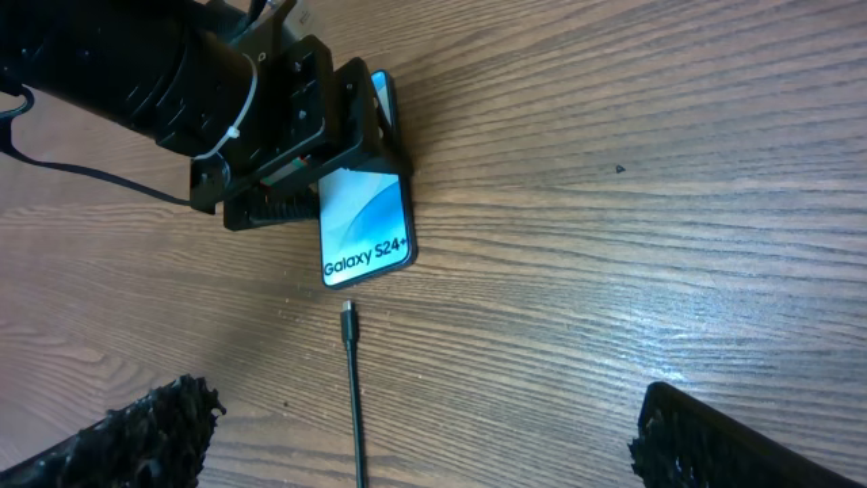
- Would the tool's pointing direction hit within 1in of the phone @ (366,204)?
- No.
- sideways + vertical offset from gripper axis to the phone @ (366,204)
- 1.8in left, 1.2in down.
